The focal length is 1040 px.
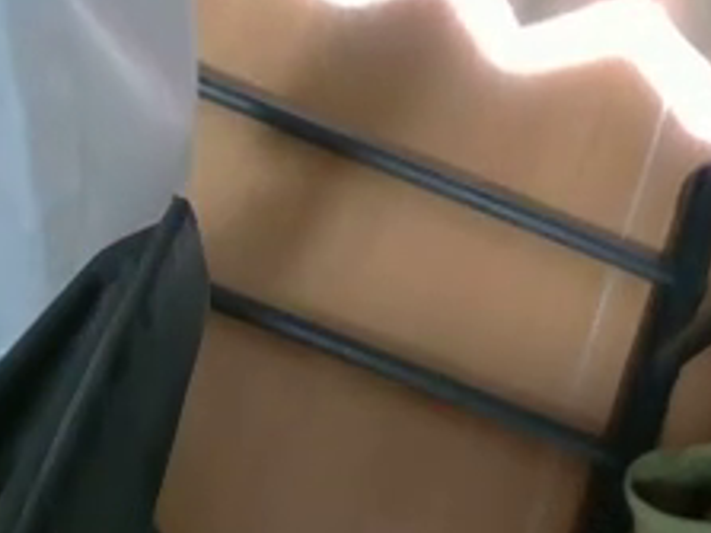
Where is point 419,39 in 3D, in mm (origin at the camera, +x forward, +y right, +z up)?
(906, 58, 195)

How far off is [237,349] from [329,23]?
0.291 meters

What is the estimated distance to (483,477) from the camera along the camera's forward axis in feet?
2.662

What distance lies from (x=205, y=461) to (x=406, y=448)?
0.153m

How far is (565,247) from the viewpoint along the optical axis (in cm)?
86.3

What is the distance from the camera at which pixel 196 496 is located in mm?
801

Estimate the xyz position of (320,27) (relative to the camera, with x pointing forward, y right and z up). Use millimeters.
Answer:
(905, -26, 203)

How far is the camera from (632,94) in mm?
902

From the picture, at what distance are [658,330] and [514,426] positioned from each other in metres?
0.141

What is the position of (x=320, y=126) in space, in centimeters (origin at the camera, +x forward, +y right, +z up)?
(87.7, -2.5, 11.5)

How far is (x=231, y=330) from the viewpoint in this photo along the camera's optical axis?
84.0 centimetres

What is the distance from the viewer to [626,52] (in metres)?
0.902

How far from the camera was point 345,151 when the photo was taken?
87.3 cm

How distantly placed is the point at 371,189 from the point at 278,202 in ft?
0.249

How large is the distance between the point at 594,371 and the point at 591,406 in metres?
0.029

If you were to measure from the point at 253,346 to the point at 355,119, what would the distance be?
20.9 centimetres

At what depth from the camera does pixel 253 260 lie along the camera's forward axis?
85.1 cm

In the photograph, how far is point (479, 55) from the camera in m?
0.905
